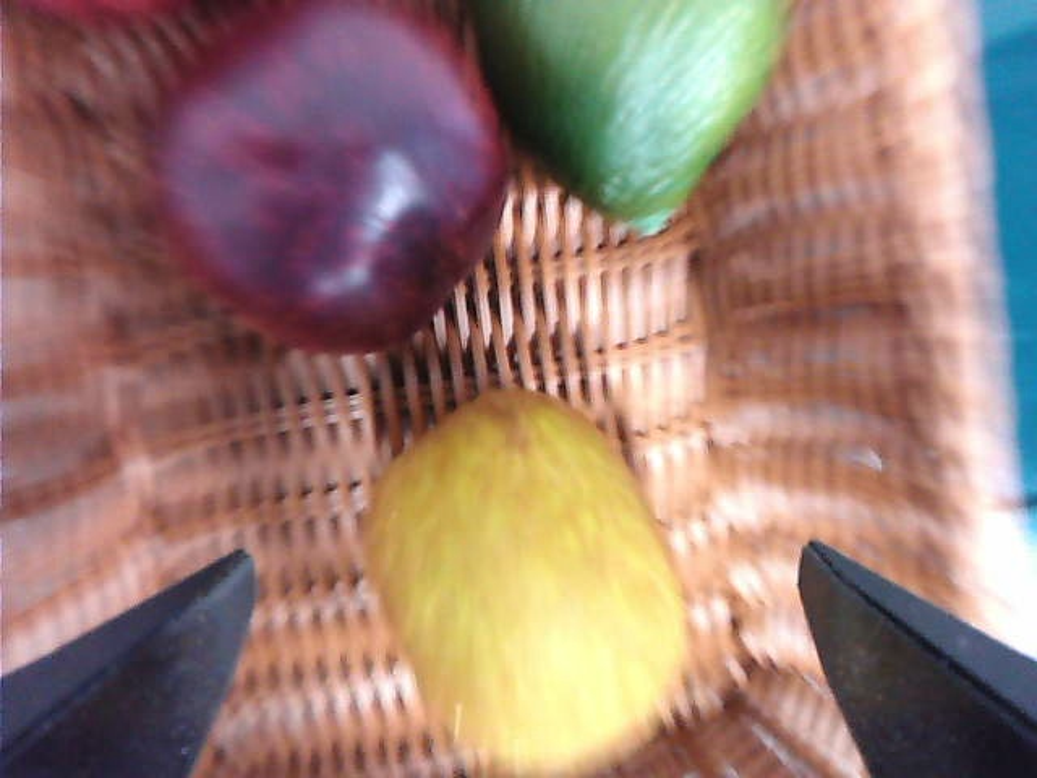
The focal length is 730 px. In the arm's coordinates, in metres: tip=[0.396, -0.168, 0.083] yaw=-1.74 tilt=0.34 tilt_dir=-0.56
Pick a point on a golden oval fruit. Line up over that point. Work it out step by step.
Golden oval fruit: pixel (525, 576)
Going straight down, the gripper lands at: (534, 563)
Offset right in the picture: about -0.002 m
Offset up in the picture: about -0.002 m
Picture right, in the arm's axes = (cos(yaw), sin(yaw)) = (cos(-1.74), sin(-1.74)) = (-0.168, -0.986)
Picture up, in the arm's axes = (-sin(yaw), cos(yaw)) = (0.986, -0.168)
Move = offset right * picture right + offset up * picture up = -0.002 * (-0.168, -0.986) + (-0.002) * (0.986, -0.168) = (-0.002, 0.002) m
Target = tip + move = (0.396, -0.168) + (-0.002, 0.002) = (0.394, -0.166) m
Length of the move = sqrt((-0.002)^2 + 0.002^2) = 0.003 m
Lined up before moving (within 0.02 m)? 0.003 < 0.02, so yes
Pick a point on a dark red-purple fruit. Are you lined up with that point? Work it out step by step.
Dark red-purple fruit: pixel (331, 170)
Going straight down, the gripper lands at: (534, 563)
Offset right in the picture: about -0.031 m
Offset up in the picture: about 0.062 m
Picture right, in the arm's axes = (cos(yaw), sin(yaw)) = (cos(-1.74), sin(-1.74)) = (-0.168, -0.986)
Picture up, in the arm's axes = (-sin(yaw), cos(yaw)) = (0.986, -0.168)
Move = offset right * picture right + offset up * picture up = -0.031 * (-0.168, -0.986) + 0.062 * (0.986, -0.168) = (0.066, 0.020) m
Target = tip + move = (0.396, -0.168) + (0.066, 0.020) = (0.462, -0.148) m
Length of the move = sqrt(0.066^2 + 0.020^2) = 0.069 m
Lined up (within 0.02 m)? 0.069 >= 0.02, so no
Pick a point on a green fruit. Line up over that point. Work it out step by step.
Green fruit: pixel (634, 89)
Going straight down, the gripper lands at: (534, 563)
Offset right in the picture: about 0.017 m
Offset up in the picture: about 0.079 m
Picture right, in the arm's axes = (cos(yaw), sin(yaw)) = (cos(-1.74), sin(-1.74)) = (-0.168, -0.986)
Picture up, in the arm's axes = (-sin(yaw), cos(yaw)) = (0.986, -0.168)
Move = offset right * picture right + offset up * picture up = 0.017 * (-0.168, -0.986) + 0.079 * (0.986, -0.168) = (0.075, -0.030) m
Target = tip + move = (0.396, -0.168) + (0.075, -0.030) = (0.471, -0.198) m
Length of the move = sqrt(0.075^2 + (-0.030)^2) = 0.081 m
Lined up before moving (within 0.02 m)? 0.081 >= 0.02, so no
